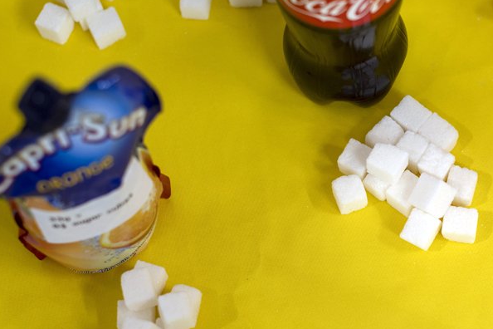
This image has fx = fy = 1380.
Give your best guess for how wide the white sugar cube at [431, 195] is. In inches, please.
0.7 in.

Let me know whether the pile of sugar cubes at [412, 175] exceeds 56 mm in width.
Yes.

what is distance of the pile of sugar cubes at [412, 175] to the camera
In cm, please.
69.4 cm.

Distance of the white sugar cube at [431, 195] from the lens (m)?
0.679 m.

